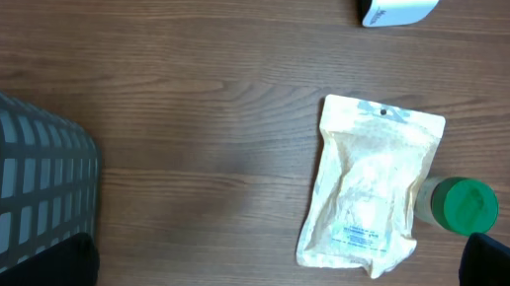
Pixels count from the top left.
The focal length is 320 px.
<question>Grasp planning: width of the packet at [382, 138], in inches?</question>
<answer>around 5 in</answer>
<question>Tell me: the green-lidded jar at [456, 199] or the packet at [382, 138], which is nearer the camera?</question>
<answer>the green-lidded jar</answer>
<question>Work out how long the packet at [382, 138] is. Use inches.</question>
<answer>around 9 in</answer>
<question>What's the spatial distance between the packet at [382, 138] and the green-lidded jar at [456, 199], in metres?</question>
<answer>around 0.11 m</answer>
